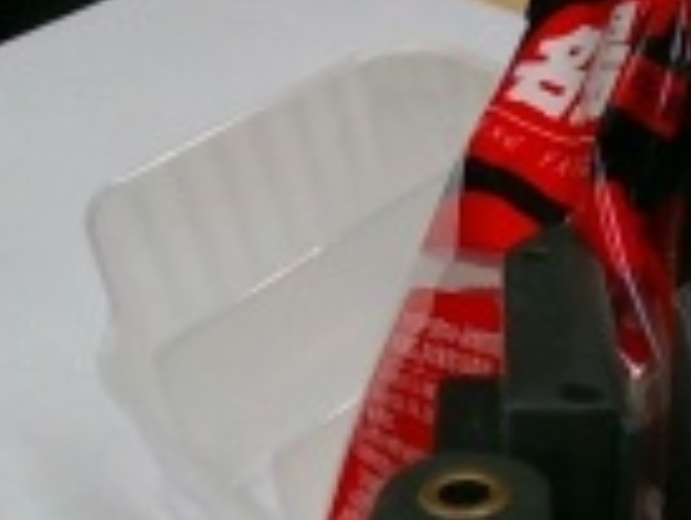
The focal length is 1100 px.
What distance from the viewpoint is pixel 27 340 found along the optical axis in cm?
41.7

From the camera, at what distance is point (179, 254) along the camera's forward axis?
0.339 metres

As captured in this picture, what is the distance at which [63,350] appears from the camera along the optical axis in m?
0.410

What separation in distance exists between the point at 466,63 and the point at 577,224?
9.97 inches

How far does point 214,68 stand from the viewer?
554mm

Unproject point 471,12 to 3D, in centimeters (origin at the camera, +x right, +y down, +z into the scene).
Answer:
(6.7, -12.8, 56.4)

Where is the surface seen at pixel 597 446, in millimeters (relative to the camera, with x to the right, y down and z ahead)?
(17, 13, 73)

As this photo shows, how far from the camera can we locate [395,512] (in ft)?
0.224

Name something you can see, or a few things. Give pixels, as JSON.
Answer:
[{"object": "tray", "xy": [279, 260]}]

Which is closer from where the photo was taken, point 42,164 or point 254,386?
point 254,386

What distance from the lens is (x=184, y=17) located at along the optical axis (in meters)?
0.600

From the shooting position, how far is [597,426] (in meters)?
0.073

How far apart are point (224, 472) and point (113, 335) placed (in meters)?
0.052

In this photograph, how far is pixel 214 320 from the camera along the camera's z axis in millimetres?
311

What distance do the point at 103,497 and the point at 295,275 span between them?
9.4 centimetres

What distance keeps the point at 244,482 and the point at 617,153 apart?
257 mm

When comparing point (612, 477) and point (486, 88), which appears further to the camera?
point (486, 88)

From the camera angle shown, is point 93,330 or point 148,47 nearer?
point 93,330
